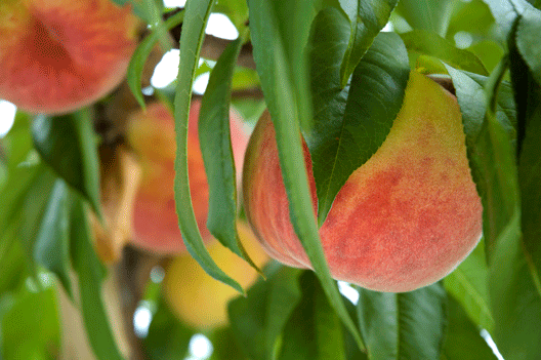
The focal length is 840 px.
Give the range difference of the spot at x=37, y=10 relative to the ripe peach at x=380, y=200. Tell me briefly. 7.0 cm farther.
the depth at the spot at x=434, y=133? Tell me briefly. Roughly 24.9 cm from the viewpoint.
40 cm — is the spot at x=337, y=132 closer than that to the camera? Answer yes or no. Yes.
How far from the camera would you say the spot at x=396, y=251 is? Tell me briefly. Roughly 25.4 cm from the viewpoint.
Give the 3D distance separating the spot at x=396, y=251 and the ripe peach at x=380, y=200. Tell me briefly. Roughly 1.7 cm.
